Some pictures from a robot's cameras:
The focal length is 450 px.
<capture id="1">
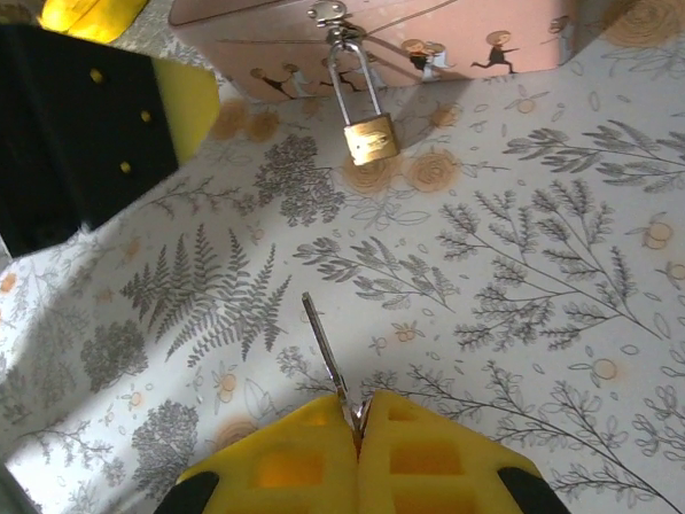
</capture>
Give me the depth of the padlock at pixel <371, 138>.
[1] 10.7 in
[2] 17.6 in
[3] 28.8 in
1
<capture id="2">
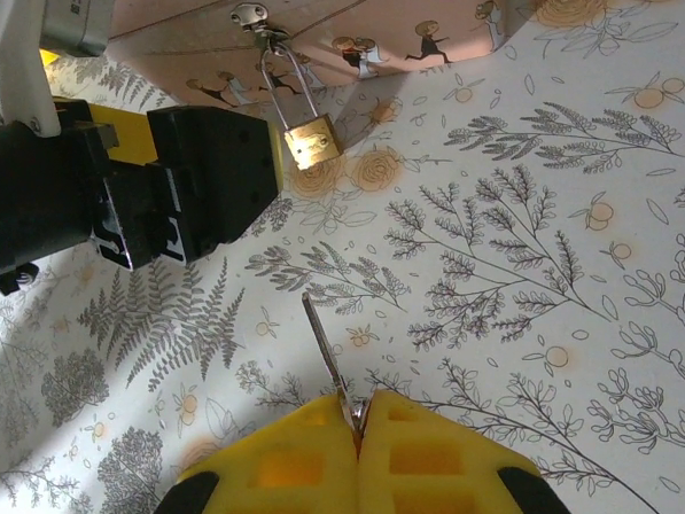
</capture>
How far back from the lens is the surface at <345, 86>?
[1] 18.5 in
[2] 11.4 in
2
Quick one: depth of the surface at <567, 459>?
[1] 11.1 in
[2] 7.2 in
2
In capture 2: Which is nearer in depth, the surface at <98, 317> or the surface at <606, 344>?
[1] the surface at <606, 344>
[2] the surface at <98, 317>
1
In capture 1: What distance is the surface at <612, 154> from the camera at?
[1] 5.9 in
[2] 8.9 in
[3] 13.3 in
2
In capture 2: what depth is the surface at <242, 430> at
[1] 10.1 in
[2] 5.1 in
1
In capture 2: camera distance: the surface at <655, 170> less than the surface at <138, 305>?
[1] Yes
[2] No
1
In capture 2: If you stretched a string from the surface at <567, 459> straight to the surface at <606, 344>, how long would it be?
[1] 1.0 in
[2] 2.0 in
2
